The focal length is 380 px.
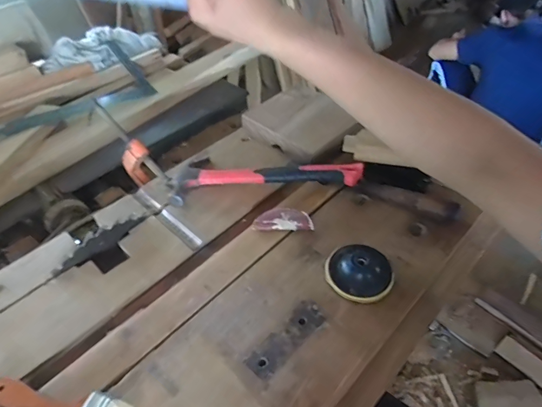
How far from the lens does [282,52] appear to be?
357 millimetres

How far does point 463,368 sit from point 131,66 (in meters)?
1.404

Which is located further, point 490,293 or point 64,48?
point 490,293

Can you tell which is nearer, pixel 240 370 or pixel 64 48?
pixel 240 370

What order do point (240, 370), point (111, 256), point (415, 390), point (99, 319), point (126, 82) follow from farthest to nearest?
point (415, 390) > point (126, 82) > point (111, 256) > point (99, 319) > point (240, 370)

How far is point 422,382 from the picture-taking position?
4.076 ft

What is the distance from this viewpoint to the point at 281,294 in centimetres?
52.4

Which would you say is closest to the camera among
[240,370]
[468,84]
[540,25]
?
[240,370]

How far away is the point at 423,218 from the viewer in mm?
599

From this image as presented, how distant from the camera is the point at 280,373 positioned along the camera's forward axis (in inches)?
17.45

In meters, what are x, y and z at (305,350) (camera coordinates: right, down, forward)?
(0.043, 0.182, 0.466)

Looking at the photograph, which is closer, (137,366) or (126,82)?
(137,366)

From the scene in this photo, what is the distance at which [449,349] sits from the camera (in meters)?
1.297

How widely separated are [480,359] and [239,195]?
1119mm

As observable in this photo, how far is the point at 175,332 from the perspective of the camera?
19.34 inches

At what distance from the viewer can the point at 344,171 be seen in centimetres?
63.5

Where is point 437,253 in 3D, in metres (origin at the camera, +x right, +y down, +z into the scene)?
(0.249, 0.075, 0.558)

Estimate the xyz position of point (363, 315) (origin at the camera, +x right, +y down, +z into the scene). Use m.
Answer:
(0.121, 0.146, 0.490)

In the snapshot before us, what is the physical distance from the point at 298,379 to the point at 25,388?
321mm

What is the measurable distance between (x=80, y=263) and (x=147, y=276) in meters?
0.113

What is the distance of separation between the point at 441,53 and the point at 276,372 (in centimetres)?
169.2

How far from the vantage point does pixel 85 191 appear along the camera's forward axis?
845mm

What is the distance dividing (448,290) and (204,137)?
661mm
